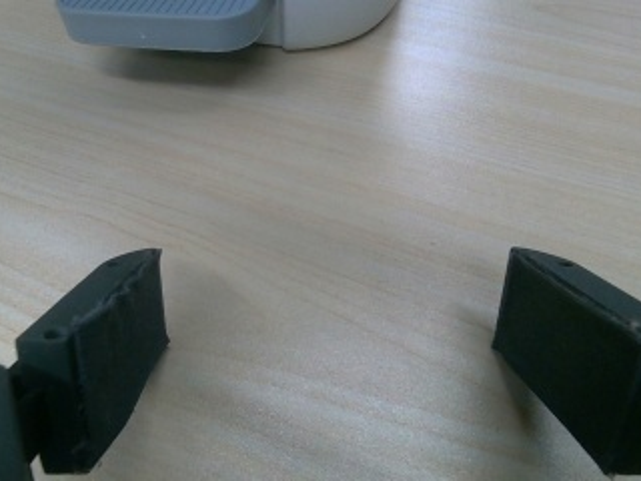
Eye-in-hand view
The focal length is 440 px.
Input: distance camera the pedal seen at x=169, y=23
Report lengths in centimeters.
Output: ~13.1 centimeters
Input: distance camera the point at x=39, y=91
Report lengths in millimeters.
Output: ~156 millimeters
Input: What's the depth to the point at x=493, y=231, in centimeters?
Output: ~12.9 centimeters
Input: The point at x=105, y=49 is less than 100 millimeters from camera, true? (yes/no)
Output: no
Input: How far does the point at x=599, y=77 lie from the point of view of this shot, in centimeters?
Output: ~17.7 centimeters
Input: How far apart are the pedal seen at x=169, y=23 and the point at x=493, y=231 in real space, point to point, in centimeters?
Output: ~11.6 centimeters
